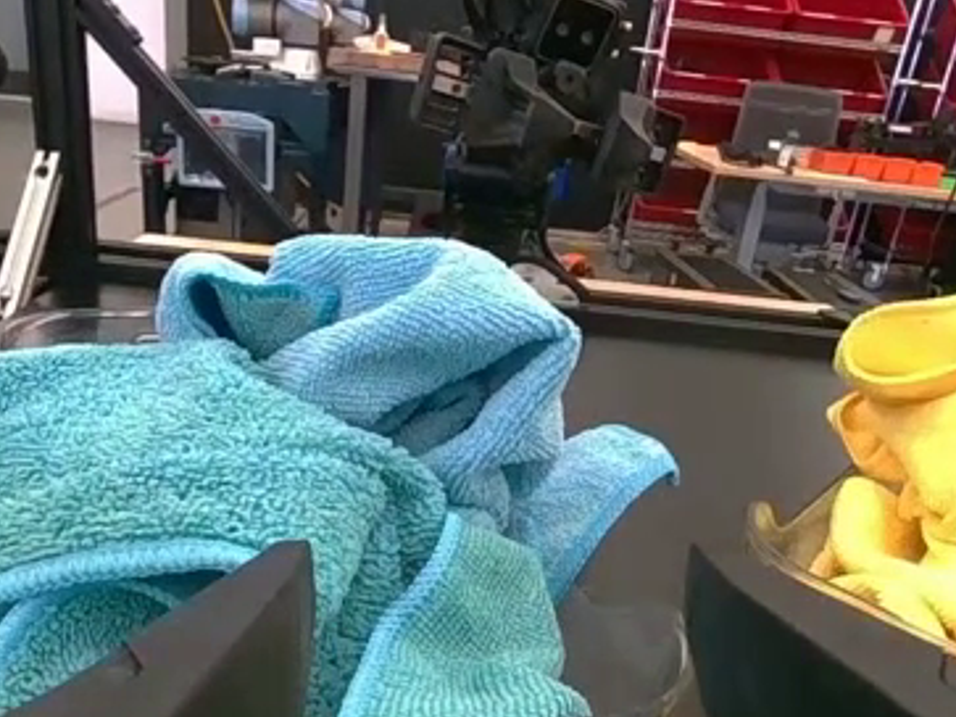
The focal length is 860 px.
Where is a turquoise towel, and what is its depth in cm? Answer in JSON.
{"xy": [85, 473], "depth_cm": 19.4}
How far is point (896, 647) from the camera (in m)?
0.08
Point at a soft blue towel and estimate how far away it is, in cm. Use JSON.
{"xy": [396, 328], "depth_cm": 21.9}
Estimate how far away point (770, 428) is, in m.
0.59
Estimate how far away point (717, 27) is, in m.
3.53
